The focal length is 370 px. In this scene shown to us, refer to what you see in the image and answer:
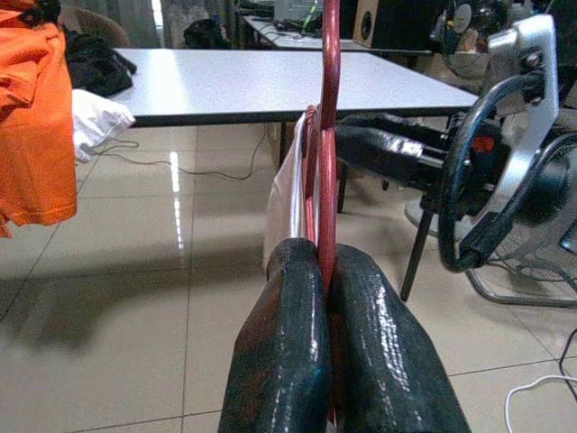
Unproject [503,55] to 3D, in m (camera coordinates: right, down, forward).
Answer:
(0.096, -0.073, 0.163)

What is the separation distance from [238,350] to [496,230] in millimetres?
136

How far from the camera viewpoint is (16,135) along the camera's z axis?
56.8cm

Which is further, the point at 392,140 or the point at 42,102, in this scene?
the point at 42,102

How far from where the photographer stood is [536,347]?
1129 millimetres

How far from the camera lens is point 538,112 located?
159 mm

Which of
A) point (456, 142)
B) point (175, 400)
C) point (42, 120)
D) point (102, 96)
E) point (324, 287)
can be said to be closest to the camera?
point (324, 287)

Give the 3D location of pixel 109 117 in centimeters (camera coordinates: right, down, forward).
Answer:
(-32.0, -17.6, 63.8)

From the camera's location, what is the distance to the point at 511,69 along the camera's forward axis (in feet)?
0.54

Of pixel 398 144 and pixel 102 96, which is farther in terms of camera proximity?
pixel 102 96

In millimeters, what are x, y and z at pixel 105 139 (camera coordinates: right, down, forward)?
(-332, -140, 647)

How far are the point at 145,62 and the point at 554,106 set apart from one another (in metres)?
1.03

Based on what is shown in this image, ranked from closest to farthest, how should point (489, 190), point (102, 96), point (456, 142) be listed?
point (456, 142) < point (489, 190) < point (102, 96)

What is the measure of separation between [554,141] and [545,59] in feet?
0.12

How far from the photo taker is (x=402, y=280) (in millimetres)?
1334

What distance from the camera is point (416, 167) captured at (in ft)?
0.60

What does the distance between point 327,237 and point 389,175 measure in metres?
0.12

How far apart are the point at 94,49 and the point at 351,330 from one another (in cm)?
88.8

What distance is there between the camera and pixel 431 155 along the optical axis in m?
0.18

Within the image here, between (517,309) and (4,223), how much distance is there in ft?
4.77

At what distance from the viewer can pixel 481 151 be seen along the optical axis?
175 mm

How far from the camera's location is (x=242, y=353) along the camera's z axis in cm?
6.6

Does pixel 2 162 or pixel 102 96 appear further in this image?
pixel 102 96
